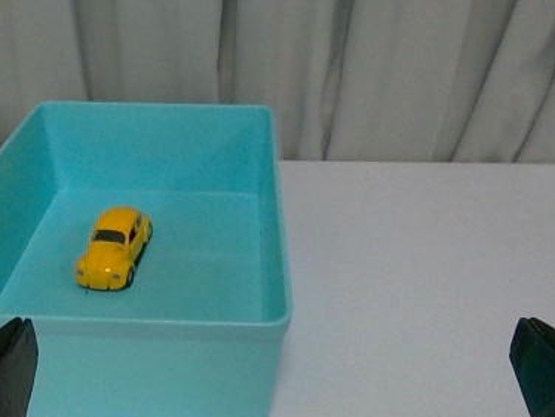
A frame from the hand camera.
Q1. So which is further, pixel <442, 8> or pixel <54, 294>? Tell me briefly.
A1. Looks like pixel <442, 8>.

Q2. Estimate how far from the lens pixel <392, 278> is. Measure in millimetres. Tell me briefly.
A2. Around 540 millimetres.

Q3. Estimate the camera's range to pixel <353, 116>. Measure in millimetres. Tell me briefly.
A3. Close to 650 millimetres.

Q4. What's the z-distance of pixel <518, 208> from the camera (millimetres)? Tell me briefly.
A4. That's 670 millimetres.

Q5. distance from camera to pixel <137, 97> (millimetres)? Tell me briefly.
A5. Around 611 millimetres.

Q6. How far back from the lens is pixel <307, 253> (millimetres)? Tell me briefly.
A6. Looks like 567 millimetres.

